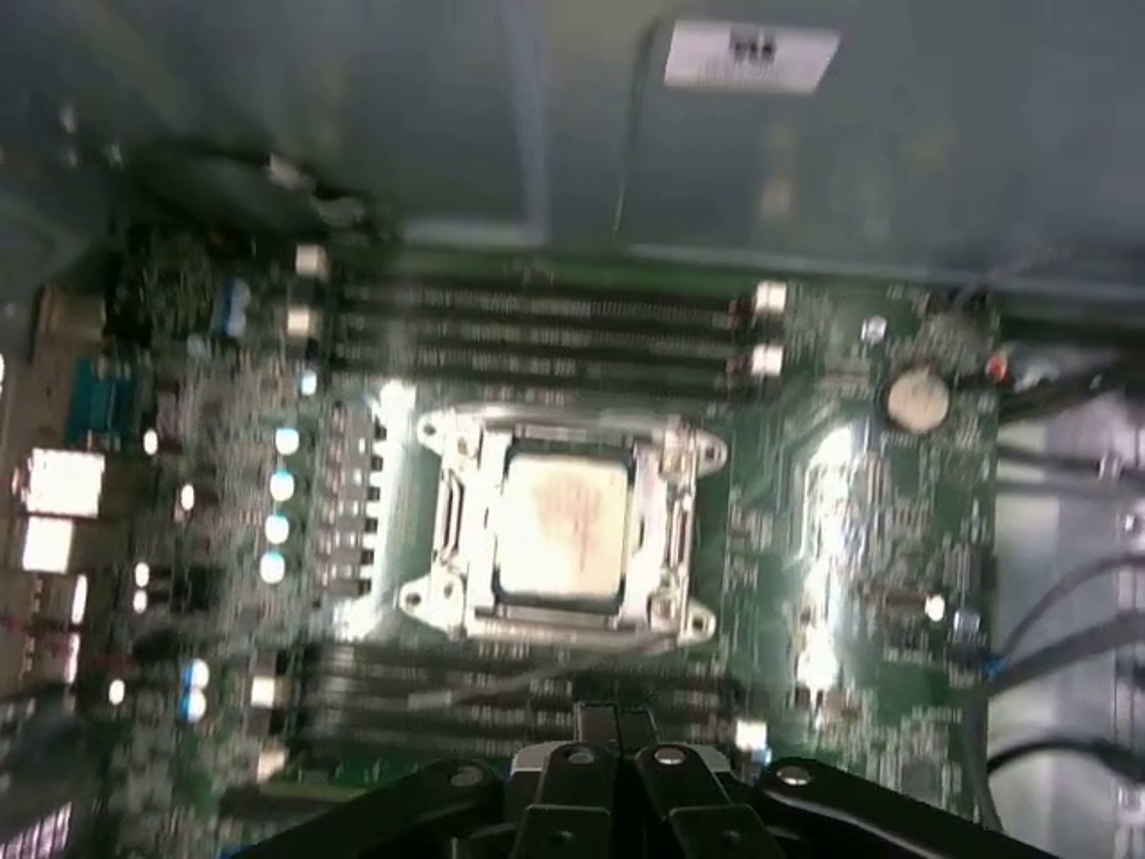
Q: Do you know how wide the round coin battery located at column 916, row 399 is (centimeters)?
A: I'd say 2 cm.
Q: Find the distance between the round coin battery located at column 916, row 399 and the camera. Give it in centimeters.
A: Somewhere near 24 cm.
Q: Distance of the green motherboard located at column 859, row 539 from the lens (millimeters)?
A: I'd estimate 238 mm.
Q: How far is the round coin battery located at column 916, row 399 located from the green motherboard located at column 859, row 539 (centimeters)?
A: They're about 5 cm apart.
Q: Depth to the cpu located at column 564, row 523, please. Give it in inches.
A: Estimated at 9 in.
